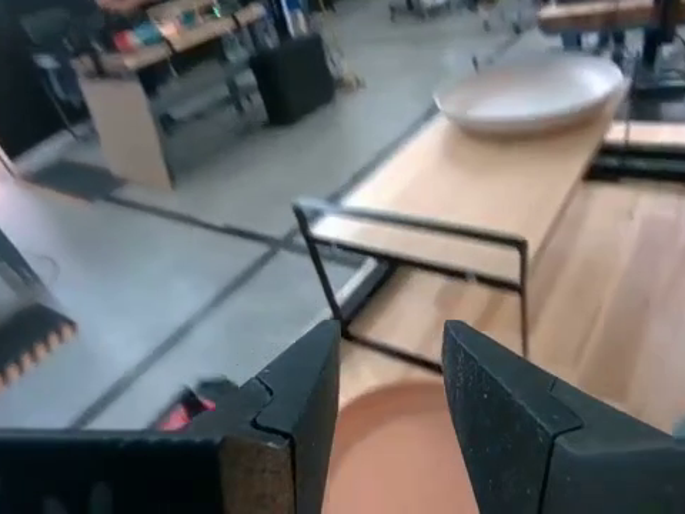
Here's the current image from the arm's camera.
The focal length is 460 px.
<question>The spot at (366,49) vs the spot at (231,67), which is nearer the lens?</question>
<answer>the spot at (231,67)</answer>
<question>Distance of the spot at (294,243) relative to the spot at (7,417)?</question>
<answer>138cm</answer>
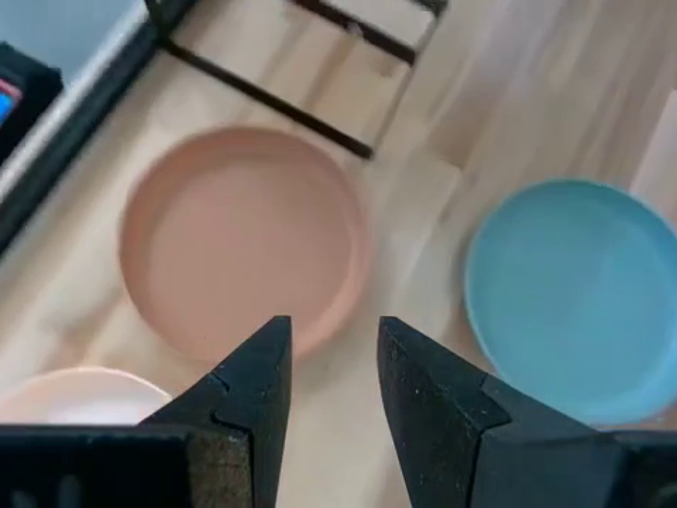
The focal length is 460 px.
<question>Distance of the spot at (632,287) relative to the spot at (598,249)?</question>
<answer>4cm</answer>
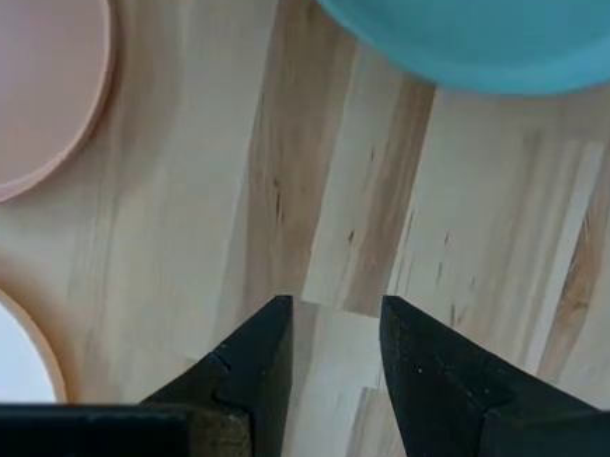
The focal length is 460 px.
<question>Distance of the spot at (564,17) relative to the spot at (586,237)?</question>
<answer>11cm</answer>
